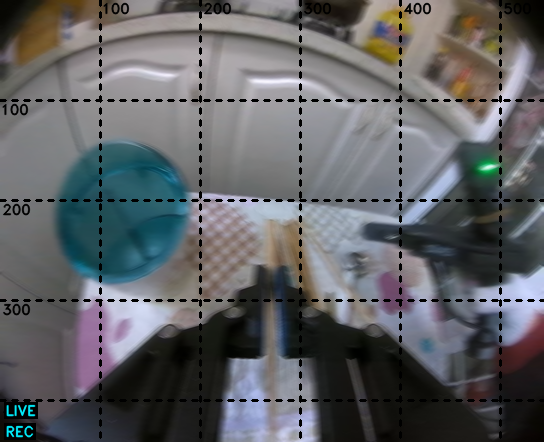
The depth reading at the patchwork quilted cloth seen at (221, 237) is 10.9 inches.
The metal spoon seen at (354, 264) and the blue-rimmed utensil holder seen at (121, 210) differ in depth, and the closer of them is the blue-rimmed utensil holder.
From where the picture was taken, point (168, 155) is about 21.9 inches away.
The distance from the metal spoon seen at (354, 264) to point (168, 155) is 22.4 inches.
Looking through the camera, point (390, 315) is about 10.4 inches away.
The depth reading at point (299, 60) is 14.1 inches.
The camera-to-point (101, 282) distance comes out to 4.2 inches.
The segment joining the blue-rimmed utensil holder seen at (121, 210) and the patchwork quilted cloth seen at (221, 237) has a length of 5.4 inches.
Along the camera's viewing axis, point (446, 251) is 4.3 inches out.
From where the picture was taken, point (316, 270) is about 11.1 inches away.
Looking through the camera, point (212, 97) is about 16.7 inches away.
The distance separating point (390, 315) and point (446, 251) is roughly 8.2 inches.
